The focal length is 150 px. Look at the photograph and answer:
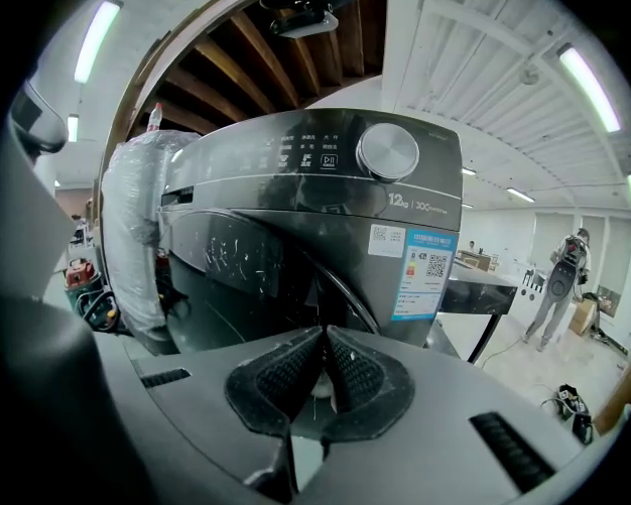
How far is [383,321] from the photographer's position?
6.10 inches

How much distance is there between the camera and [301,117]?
0.146 m

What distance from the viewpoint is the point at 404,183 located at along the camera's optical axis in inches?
5.31

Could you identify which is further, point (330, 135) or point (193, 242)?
point (193, 242)

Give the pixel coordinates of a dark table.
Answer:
[480,294]

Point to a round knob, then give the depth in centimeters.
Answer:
(389, 150), 12.0 centimeters

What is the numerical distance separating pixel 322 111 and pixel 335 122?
2.4 centimetres

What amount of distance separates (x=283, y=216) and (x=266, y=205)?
0.026 meters

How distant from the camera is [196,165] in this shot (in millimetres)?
199

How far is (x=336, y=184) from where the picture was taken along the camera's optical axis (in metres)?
0.149

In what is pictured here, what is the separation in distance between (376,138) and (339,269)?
0.448 feet

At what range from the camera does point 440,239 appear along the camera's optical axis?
5.32 inches

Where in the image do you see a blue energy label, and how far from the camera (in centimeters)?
(423,268), 14.2 centimeters

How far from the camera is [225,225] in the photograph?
16.7cm

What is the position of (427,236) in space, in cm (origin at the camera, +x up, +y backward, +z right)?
(1.7, -13.7, 11.8)

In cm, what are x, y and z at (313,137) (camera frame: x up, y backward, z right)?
(12.8, -14.7, -0.3)

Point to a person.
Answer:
(559, 279)

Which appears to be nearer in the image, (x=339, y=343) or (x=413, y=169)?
(x=339, y=343)

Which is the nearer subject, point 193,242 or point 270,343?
point 270,343

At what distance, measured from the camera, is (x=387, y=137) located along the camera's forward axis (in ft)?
0.386

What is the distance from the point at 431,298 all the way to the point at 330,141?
0.211 m
